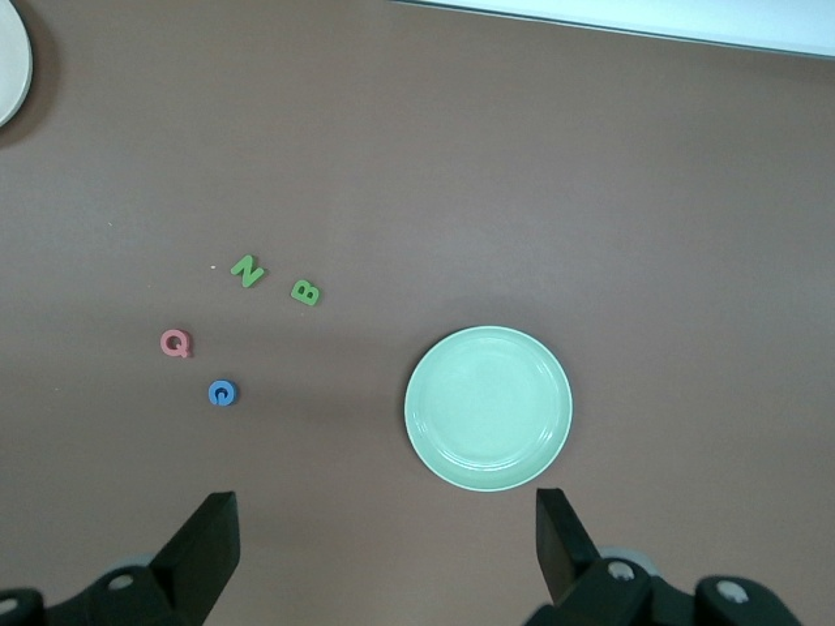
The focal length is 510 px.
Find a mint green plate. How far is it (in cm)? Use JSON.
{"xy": [488, 394], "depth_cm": 61.0}
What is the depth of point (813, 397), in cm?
61.7
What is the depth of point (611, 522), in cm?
62.5
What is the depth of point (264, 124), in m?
0.60
